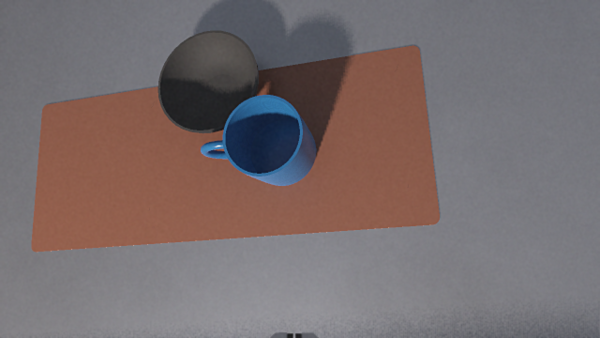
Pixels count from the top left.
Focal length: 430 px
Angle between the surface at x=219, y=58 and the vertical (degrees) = 49
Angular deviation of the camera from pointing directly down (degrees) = 18
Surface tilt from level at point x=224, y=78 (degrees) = 1
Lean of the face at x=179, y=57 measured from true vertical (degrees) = 18
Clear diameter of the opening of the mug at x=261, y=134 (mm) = 84
